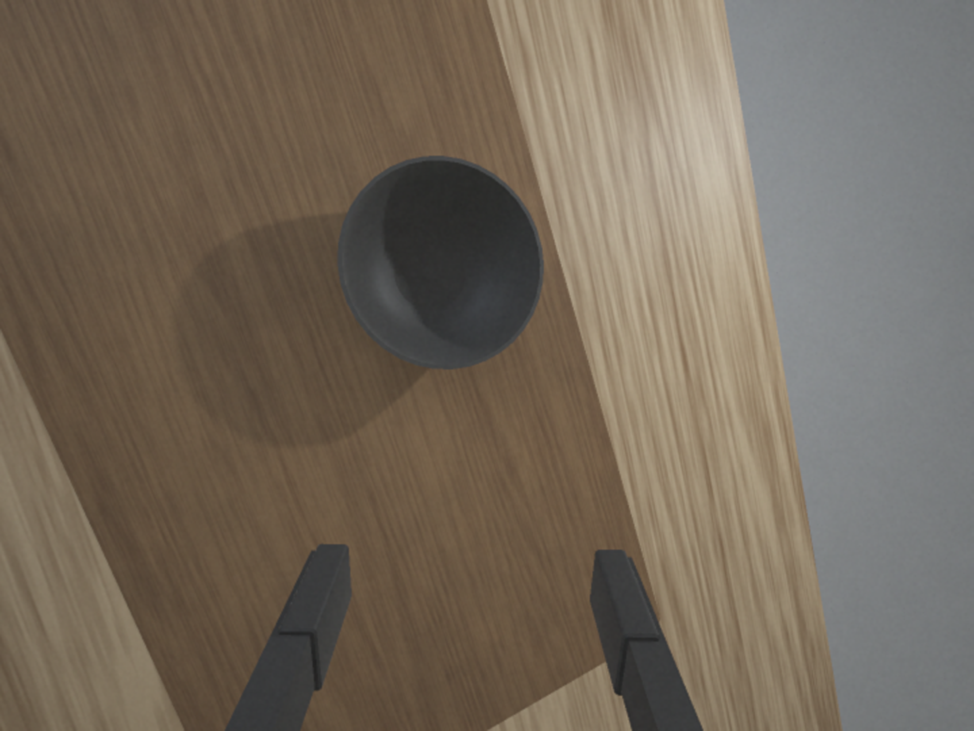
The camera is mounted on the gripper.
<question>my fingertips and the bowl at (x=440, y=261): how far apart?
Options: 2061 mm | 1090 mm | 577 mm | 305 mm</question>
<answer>305 mm</answer>
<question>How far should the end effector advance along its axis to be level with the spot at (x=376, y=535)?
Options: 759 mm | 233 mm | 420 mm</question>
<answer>233 mm</answer>
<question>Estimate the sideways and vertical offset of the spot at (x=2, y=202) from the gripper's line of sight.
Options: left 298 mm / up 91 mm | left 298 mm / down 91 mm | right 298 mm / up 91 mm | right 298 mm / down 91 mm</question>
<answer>left 298 mm / up 91 mm</answer>
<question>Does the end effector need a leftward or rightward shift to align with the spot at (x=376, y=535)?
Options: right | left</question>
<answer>left</answer>
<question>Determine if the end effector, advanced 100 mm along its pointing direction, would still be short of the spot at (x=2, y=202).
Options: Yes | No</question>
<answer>Yes</answer>
